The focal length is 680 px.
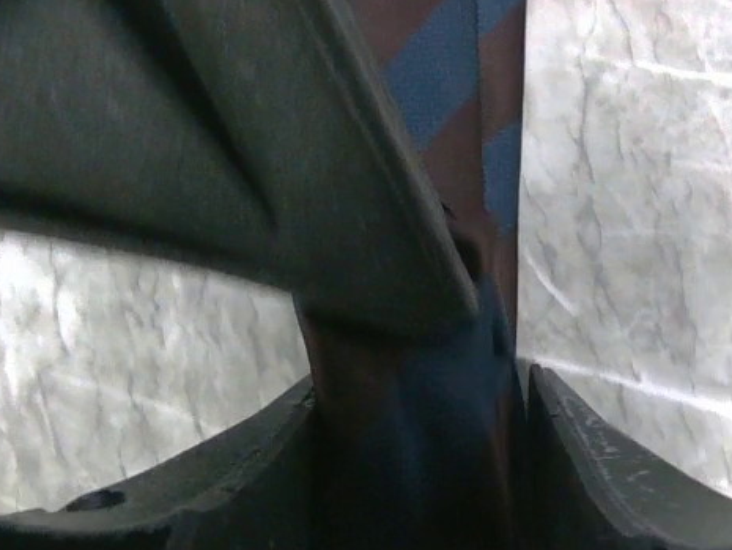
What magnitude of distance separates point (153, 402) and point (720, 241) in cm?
14.0

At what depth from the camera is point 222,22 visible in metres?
0.09

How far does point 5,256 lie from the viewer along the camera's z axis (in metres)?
0.19

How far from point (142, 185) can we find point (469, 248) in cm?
5.2

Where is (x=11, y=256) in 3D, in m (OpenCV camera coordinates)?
(-0.091, -0.005, 0.193)

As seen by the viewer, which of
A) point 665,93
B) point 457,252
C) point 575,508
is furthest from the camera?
point 665,93

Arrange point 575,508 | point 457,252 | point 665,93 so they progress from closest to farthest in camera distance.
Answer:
point 575,508 → point 457,252 → point 665,93

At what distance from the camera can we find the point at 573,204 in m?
0.16

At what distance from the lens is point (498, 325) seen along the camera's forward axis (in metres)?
0.12

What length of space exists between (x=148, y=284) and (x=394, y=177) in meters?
0.10

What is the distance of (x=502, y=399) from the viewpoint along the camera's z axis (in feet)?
0.40

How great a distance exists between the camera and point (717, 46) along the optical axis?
15.5cm

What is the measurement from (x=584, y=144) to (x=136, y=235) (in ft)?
0.34

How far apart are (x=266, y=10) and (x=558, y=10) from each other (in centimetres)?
10.5

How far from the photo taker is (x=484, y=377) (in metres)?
0.12

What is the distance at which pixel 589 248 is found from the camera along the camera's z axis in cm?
15.3

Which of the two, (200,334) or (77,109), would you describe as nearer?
(77,109)

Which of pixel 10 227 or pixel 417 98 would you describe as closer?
pixel 10 227

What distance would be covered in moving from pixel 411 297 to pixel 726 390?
0.08 m

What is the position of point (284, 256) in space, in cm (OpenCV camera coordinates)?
(-1.2, -0.3, 10.6)

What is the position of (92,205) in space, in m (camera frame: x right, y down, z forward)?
(-0.038, -0.010, 0.102)

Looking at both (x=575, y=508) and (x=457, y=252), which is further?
(x=457, y=252)

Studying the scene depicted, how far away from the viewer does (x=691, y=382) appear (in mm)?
141
